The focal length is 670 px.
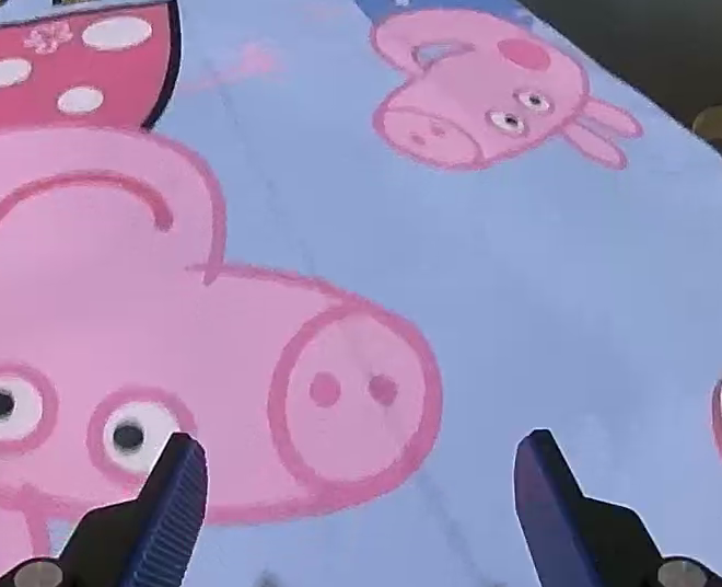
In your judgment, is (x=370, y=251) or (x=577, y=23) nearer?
(x=370, y=251)

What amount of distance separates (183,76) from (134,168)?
7.8 cm

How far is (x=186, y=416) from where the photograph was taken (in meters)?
0.208

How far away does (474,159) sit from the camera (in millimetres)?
318

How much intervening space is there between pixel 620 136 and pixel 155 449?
11.77 inches

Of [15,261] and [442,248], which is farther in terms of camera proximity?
[442,248]

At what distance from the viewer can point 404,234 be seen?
27.7 centimetres

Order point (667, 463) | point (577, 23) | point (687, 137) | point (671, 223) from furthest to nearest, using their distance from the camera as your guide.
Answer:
point (577, 23) → point (687, 137) → point (671, 223) → point (667, 463)

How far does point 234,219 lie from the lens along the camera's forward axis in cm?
26.7

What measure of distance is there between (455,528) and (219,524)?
0.073 metres

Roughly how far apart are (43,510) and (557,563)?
153 millimetres

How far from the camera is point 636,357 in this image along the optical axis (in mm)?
257

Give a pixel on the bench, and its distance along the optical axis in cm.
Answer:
[587, 288], 27.7 cm

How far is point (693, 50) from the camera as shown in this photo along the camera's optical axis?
624 mm

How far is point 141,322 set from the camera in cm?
22.7

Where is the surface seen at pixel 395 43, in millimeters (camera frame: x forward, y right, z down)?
(380, 21, -148)

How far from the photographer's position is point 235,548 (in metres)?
0.185

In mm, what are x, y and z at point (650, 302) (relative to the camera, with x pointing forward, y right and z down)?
(279, 128, 5)
